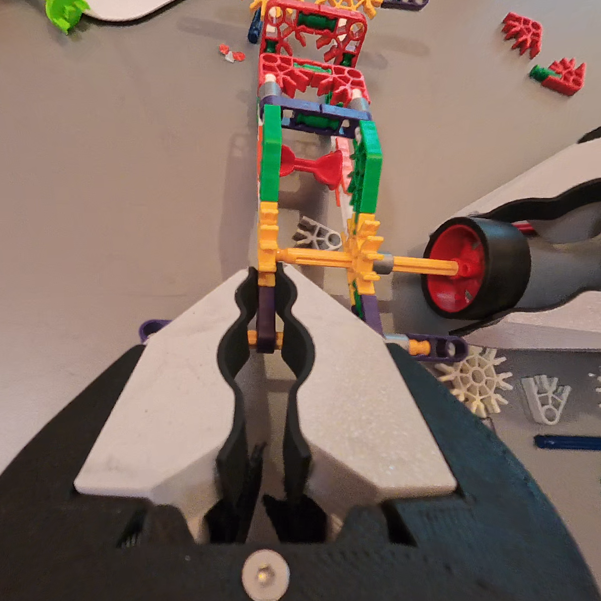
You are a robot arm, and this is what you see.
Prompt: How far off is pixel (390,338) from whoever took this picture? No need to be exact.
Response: 0.14m.

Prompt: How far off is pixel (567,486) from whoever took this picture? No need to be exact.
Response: 0.20m.

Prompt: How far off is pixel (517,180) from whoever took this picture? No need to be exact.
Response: 0.18m.

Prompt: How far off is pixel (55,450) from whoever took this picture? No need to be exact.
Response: 0.06m.

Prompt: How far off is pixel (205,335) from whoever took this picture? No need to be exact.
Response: 0.10m.

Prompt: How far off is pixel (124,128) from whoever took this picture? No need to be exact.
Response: 0.19m.

